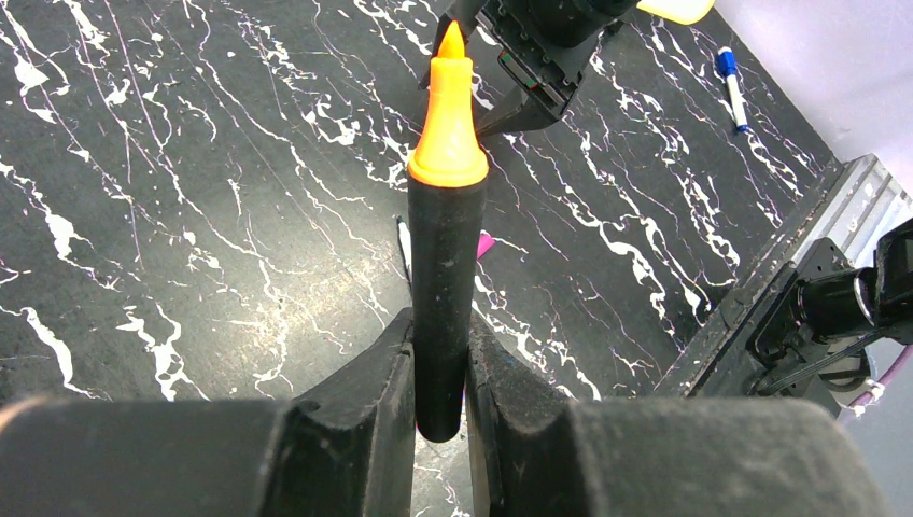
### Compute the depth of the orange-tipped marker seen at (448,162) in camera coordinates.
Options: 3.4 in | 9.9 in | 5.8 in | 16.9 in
3.4 in

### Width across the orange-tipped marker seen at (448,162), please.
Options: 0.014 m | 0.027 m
0.014 m

